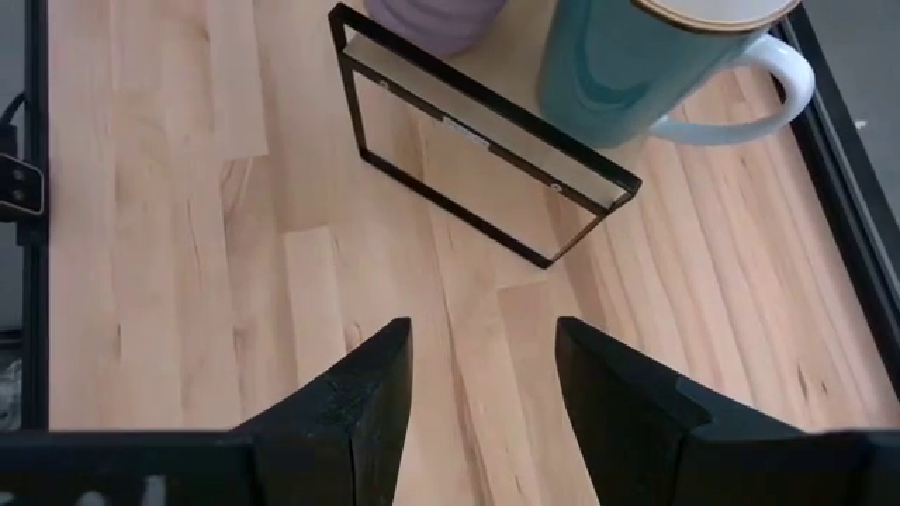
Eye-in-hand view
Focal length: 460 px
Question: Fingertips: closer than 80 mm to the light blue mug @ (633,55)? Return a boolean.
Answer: False

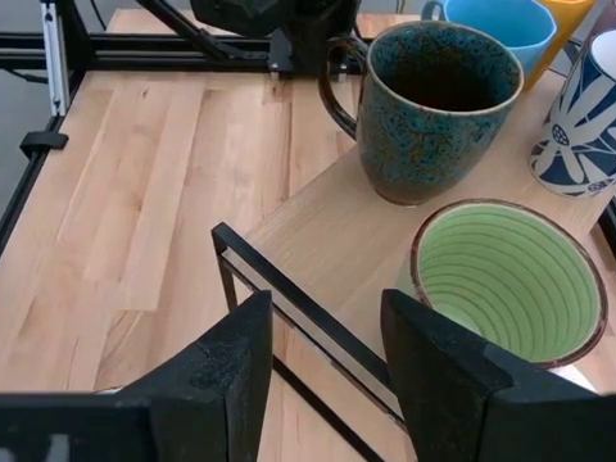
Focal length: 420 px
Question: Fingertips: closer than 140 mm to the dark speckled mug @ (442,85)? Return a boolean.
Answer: False

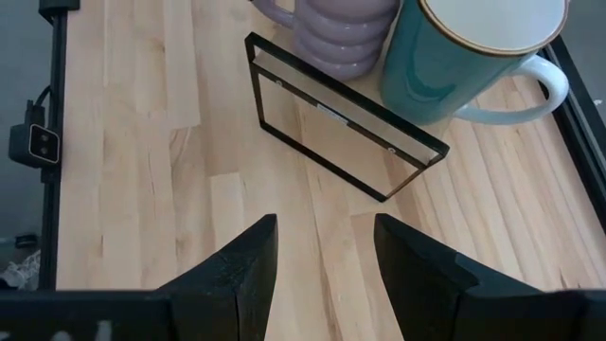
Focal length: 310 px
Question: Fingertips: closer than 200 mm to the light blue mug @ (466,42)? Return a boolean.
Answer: True

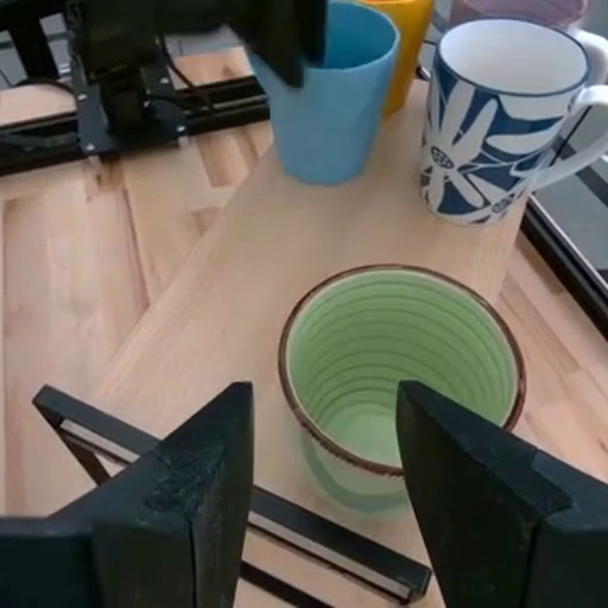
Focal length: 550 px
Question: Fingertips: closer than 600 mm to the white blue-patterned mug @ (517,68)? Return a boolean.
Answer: True

